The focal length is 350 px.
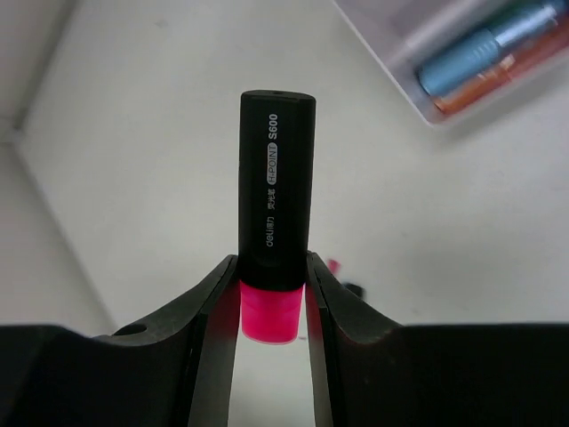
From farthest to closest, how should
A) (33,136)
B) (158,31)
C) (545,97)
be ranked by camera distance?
(33,136) → (158,31) → (545,97)

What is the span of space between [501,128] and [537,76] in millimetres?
39

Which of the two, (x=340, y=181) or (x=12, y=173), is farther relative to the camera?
(x=12, y=173)

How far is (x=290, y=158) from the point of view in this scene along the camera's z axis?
12.1 cm

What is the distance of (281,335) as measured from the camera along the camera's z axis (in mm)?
141

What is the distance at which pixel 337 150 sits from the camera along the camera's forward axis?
33.9 centimetres

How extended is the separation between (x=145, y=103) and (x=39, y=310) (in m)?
0.51

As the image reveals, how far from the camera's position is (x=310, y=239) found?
1.278 feet

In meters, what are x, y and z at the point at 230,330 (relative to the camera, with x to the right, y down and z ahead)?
(-0.017, 0.035, 0.109)

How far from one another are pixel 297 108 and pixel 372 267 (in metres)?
0.27

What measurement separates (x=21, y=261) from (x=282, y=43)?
0.69 meters

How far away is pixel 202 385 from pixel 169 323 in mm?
15

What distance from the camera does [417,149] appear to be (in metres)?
0.30

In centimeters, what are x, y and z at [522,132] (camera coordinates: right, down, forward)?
(17.4, -6.1, 25.6)

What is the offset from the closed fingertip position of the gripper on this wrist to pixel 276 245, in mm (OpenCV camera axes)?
(1, -9, -20)

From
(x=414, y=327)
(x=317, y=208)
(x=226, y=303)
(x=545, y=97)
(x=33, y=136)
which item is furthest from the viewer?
(x=33, y=136)

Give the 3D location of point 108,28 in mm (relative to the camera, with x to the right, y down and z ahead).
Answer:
(-231, -243, 452)

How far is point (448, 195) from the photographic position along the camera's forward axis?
0.30 meters

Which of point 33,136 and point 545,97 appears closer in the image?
point 545,97

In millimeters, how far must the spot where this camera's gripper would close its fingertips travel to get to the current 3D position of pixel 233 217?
300

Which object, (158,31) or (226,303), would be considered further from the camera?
(158,31)

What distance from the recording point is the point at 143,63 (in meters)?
0.44

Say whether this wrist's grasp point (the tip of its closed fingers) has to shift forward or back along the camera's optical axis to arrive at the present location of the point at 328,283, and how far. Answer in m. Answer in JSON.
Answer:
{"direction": "back", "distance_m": 0.042}

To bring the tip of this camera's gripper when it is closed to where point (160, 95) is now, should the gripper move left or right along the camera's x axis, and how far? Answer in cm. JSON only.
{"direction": "left", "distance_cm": 15.4}

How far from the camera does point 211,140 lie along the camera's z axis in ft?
1.38

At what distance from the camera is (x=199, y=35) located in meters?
0.38

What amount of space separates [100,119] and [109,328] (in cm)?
46.6
